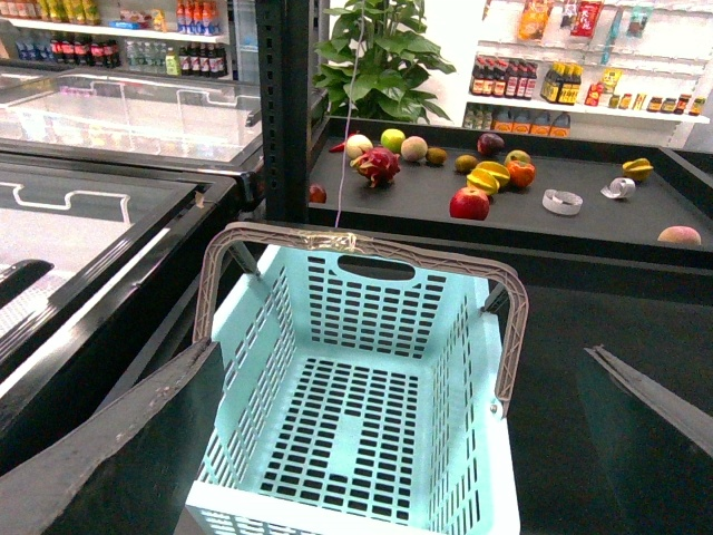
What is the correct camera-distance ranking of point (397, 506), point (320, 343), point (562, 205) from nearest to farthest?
1. point (397, 506)
2. point (320, 343)
3. point (562, 205)

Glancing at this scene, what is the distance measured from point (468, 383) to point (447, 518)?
0.432 feet

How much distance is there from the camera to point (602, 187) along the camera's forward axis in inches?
55.40

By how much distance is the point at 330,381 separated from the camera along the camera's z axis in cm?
65.4

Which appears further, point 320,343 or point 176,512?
point 320,343

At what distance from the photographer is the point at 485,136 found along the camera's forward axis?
1.548 metres

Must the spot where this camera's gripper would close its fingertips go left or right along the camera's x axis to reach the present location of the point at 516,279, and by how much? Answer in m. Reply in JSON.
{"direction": "right", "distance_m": 0.122}

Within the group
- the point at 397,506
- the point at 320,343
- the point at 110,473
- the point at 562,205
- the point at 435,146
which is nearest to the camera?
the point at 110,473

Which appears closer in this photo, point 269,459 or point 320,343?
point 269,459

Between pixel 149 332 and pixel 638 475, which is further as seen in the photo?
pixel 149 332

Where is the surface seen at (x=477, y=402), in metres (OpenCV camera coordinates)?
(0.116, 0.124, 0.425)

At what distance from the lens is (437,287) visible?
0.627 metres

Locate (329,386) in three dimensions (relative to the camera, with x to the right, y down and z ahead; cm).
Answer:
(-3.9, 16.4, 64.8)

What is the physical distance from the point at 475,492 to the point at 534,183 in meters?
1.218

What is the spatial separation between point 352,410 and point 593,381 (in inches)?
21.63

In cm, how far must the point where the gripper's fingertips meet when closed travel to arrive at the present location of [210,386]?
4.2

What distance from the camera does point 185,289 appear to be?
690 mm

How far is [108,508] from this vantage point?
0.063 metres

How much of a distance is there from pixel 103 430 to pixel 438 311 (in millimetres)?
598

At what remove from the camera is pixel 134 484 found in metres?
0.069

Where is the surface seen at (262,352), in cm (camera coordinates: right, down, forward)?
(-11.6, 9.7, 54.8)

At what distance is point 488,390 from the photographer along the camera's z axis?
15.81 inches

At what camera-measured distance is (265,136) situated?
0.823 m

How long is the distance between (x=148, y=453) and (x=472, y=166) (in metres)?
1.454

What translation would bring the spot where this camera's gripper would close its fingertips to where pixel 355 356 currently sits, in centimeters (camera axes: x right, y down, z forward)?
(-1.1, 11.1, 59.5)

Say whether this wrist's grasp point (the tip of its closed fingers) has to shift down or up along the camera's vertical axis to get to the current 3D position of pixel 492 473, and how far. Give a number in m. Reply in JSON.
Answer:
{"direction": "down", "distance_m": 0.137}

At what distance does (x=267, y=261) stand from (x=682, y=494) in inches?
20.46
